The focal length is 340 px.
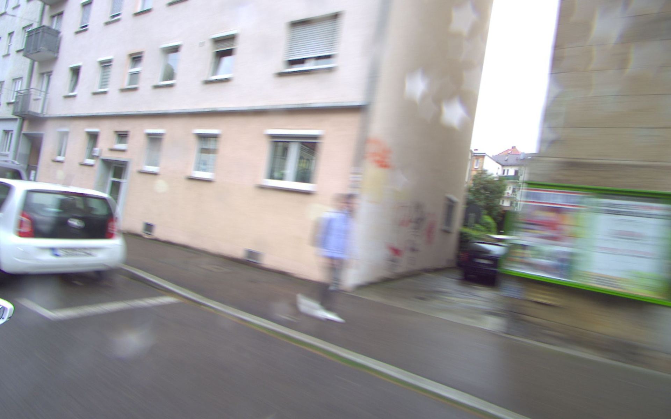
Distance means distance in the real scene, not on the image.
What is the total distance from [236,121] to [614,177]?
8.18 m

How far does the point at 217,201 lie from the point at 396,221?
4831 mm

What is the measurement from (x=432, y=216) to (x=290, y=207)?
5.68 meters

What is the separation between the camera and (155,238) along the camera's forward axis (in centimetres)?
1050

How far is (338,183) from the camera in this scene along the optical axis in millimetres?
7410

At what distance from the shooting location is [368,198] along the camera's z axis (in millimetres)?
7444

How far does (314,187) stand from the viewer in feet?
25.3

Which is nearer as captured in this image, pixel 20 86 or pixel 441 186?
pixel 441 186

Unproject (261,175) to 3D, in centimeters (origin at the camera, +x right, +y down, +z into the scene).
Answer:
(-188, -104, 858)

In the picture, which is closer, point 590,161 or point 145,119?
point 590,161

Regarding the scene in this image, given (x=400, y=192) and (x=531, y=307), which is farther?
(x=400, y=192)

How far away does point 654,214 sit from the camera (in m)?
4.56

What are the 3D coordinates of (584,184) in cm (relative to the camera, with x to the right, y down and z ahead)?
(364, -48, 507)

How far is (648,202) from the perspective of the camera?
15.4 ft

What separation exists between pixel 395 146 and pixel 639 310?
5337 millimetres

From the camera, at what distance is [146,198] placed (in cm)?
1099

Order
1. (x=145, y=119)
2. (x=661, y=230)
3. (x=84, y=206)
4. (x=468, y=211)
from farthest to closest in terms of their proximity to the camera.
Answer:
(x=468, y=211)
(x=145, y=119)
(x=84, y=206)
(x=661, y=230)

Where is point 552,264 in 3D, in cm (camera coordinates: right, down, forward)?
(317, 65, 508)

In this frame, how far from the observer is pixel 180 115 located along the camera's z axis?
10.5 metres

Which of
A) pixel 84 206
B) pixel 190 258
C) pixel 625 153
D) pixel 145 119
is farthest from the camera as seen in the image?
pixel 145 119

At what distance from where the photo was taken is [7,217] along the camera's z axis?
15.3 ft

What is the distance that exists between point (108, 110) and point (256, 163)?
8163mm

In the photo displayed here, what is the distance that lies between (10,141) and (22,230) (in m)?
19.3
